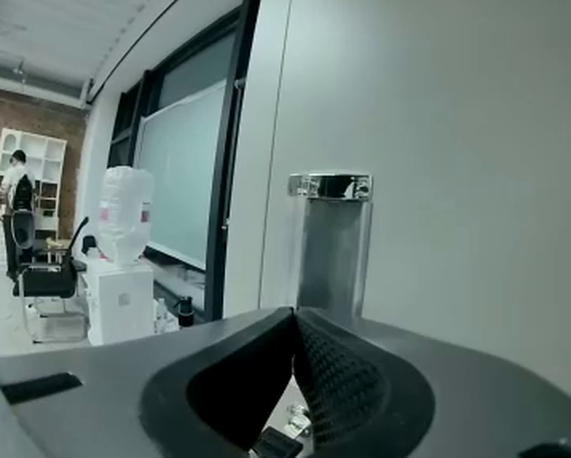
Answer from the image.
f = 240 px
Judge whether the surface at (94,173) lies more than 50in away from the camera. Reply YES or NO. YES.
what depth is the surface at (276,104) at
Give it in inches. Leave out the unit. 4.8
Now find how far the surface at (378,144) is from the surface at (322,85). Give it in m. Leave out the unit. 0.044
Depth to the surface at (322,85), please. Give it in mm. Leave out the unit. 104
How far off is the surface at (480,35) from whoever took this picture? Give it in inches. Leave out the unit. 2.3
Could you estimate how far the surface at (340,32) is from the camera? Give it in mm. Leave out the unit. 96
